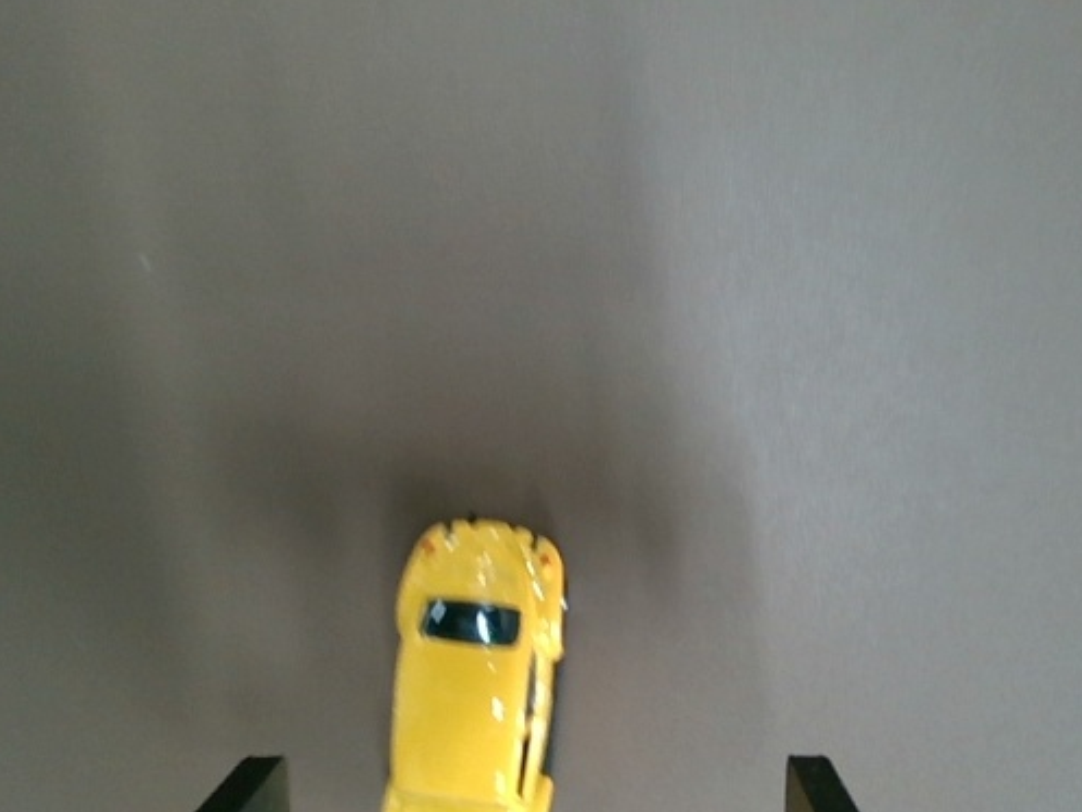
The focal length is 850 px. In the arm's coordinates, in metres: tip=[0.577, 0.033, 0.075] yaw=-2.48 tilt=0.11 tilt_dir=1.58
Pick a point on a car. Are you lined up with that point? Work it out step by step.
Car: at (473, 708)
Going straight down, the gripper lands at: (576, 617)
Error right in the image ≈ -0.024 m
Error up in the image ≈ -0.011 m
Image right, in the arm's axes = (cos(yaw), sin(yaw)) = (cos(-2.48), sin(-2.48)) = (-0.789, -0.614)
Image up, in the arm's axes = (-sin(yaw), cos(yaw)) = (0.614, -0.789)
Move = error right · image right + error up · image up = -0.024 · (-0.789, -0.614) + (-0.011) · (0.614, -0.789) = (0.012, 0.023) m
Goal = tip + move = (0.577, 0.033) + (0.012, 0.023) = (0.589, 0.056) m
Distance to move = √(0.012² + 0.023²) = 0.026 m
Lined up (within 0.02 m)? 0.026 ≥ 0.02, so no
